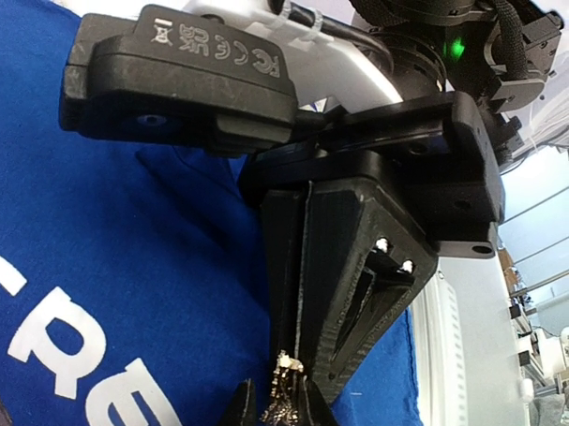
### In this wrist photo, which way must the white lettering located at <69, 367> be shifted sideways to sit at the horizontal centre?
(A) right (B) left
A

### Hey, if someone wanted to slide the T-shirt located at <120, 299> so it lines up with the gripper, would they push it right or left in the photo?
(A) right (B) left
A

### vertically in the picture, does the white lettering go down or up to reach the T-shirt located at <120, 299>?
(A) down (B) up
B

